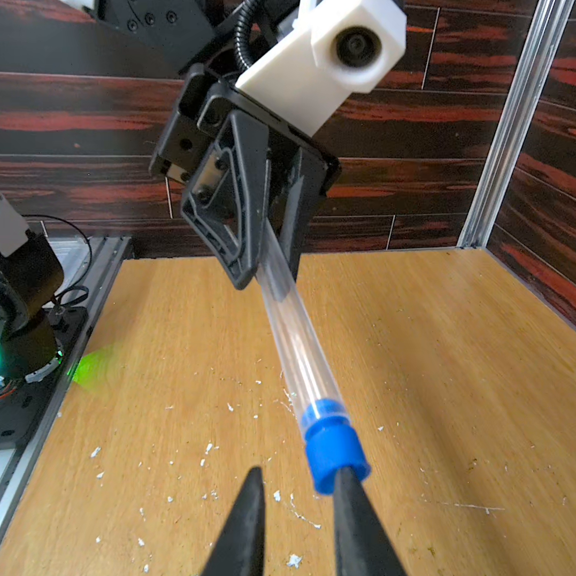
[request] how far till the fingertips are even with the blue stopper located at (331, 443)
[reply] Around 0.7cm to go.
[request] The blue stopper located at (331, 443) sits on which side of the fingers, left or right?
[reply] Going by the photo, right.
